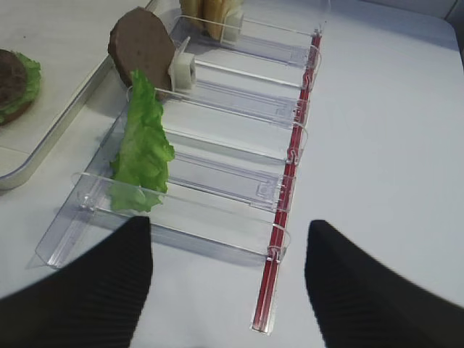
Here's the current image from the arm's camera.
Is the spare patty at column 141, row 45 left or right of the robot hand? left
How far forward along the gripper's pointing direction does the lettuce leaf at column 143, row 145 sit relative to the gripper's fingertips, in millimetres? 151
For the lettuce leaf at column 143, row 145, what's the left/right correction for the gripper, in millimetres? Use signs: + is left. 68
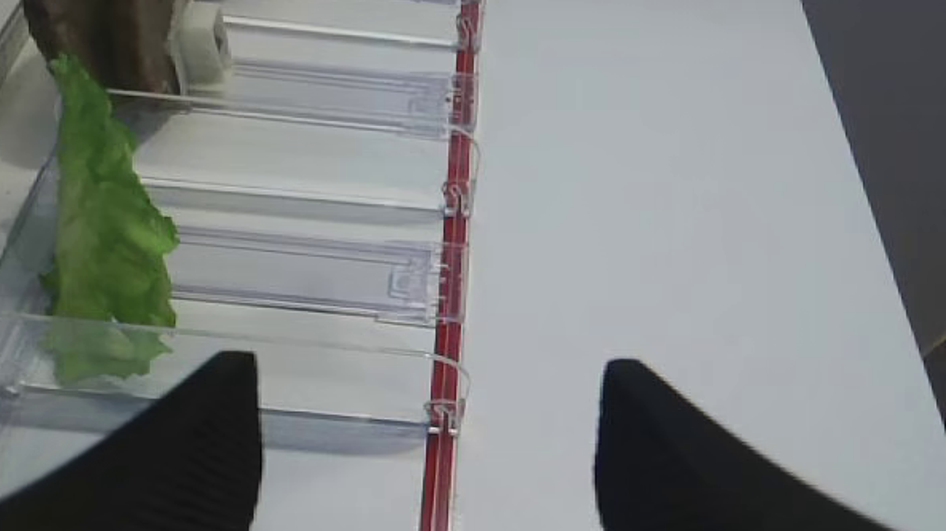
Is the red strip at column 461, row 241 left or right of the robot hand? right
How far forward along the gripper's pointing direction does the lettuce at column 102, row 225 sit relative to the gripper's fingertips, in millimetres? 137
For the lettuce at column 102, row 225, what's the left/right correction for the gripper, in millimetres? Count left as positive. 110
